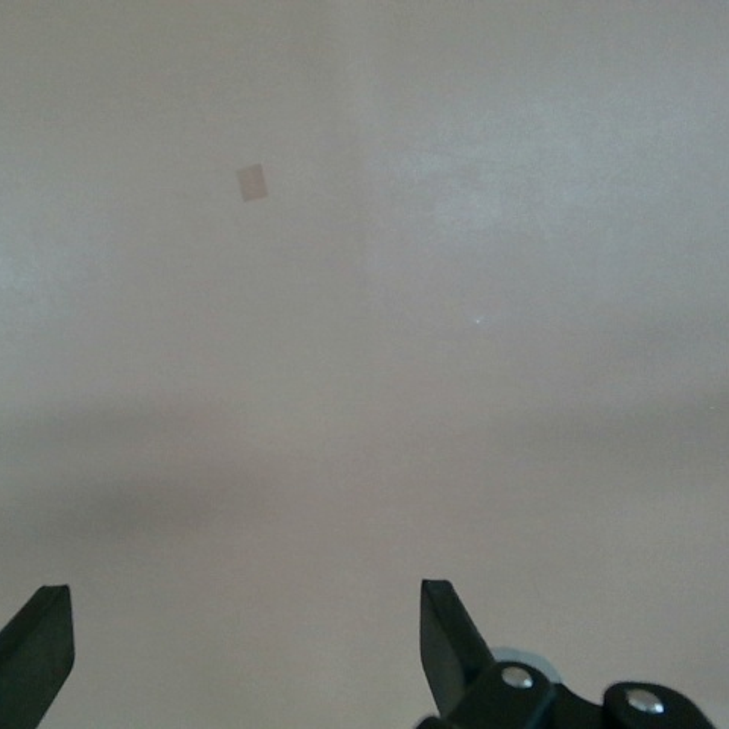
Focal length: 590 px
In this wrist-cam shot, is the small pale tag on the left or the right side of the fingers? Format: JSON
Answer: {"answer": "left"}
How much do I need to move up or down, in my own frame, to center the gripper on the small pale tag, in mm? Format: JSON Count up as positive.
Answer: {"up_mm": 207}
How far forward of the tool tip is the small pale tag, along the tool axis, in mm? Format: JSON
Answer: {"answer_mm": 390}
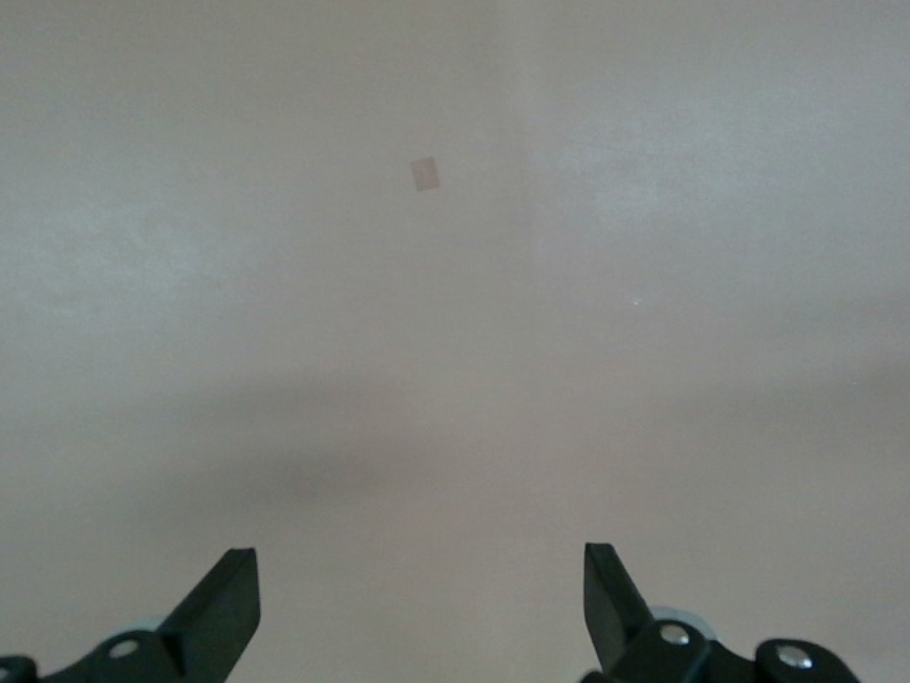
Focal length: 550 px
In this wrist-cam shot, is the small pale tag on the left or the right side of the fingers? Format: JSON
Answer: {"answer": "left"}
How much do I need to move up or down, in my own frame, to center the gripper on the small pale tag, in mm? Format: JSON Positive means up.
Answer: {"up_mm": 204}
How far forward of the tool tip is the small pale tag, along the tool axis, in mm? Format: JSON
Answer: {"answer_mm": 391}
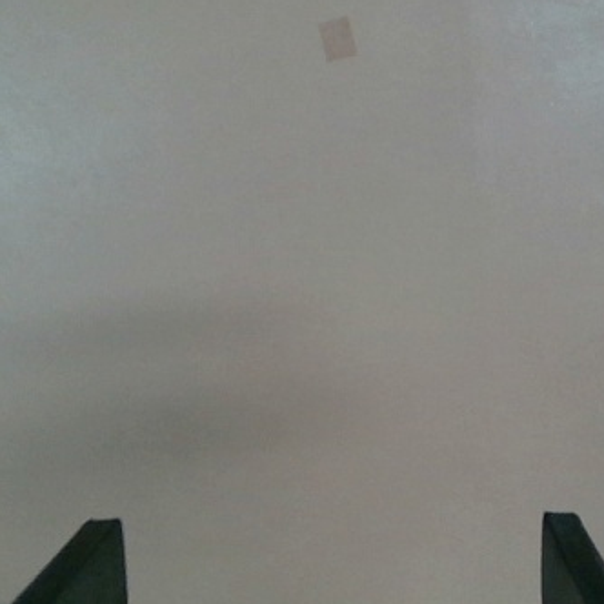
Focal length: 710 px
In this wrist-cam shot, is the small pale tag on the left or the right side of the fingers? Format: JSON
Answer: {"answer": "left"}
How much do I need to move up or down, in my own frame, to center the gripper on the small pale tag, in mm? Format: JSON Use signs: + is up.
Answer: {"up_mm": 204}
How far forward of the tool tip is the small pale tag, along the tool axis, in mm? Format: JSON
Answer: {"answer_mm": 390}
